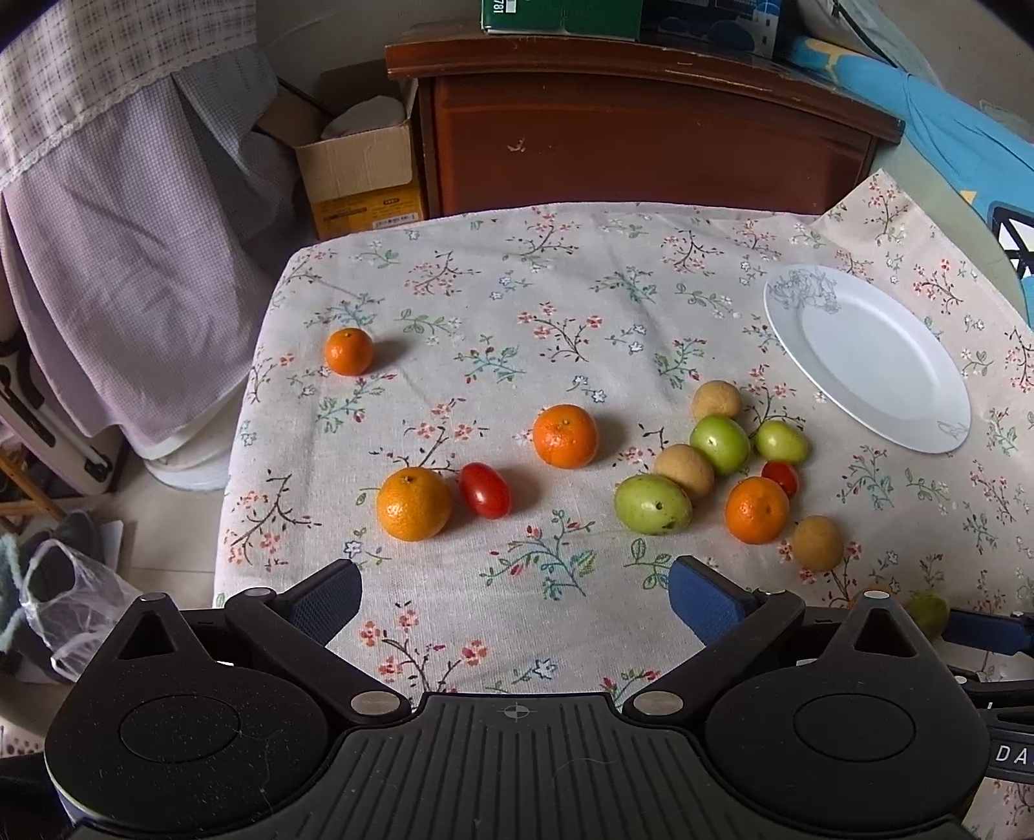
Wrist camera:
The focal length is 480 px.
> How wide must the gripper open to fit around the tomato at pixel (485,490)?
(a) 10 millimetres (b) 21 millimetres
(b) 21 millimetres
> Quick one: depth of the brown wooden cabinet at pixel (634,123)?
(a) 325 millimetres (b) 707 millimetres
(a) 325 millimetres
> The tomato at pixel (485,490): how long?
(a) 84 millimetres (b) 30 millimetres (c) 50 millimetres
(b) 30 millimetres
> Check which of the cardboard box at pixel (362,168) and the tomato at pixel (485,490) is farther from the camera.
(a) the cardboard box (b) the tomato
(a) the cardboard box
